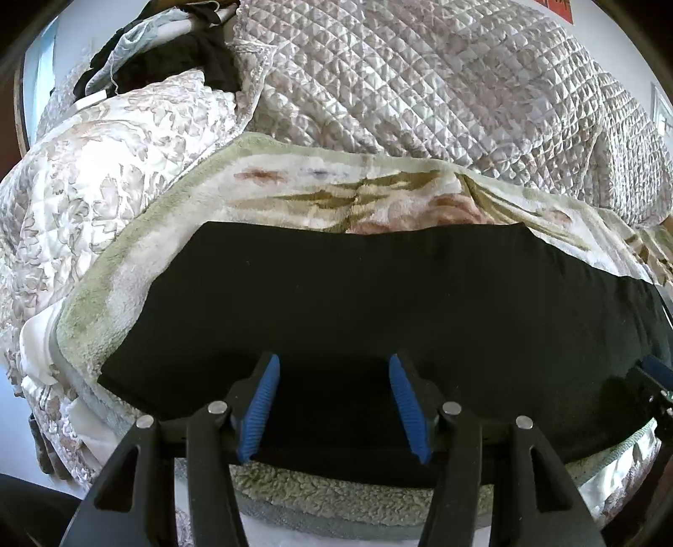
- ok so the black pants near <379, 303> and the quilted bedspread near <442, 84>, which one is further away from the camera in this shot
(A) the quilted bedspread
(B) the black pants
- A
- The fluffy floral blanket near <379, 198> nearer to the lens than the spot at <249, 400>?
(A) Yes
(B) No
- B
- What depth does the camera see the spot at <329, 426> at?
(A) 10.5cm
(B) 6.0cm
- A
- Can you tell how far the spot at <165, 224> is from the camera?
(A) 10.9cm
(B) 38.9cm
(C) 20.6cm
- C
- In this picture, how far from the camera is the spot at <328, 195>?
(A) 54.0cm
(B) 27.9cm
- B
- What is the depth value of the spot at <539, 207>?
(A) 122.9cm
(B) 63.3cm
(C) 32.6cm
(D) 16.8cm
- C
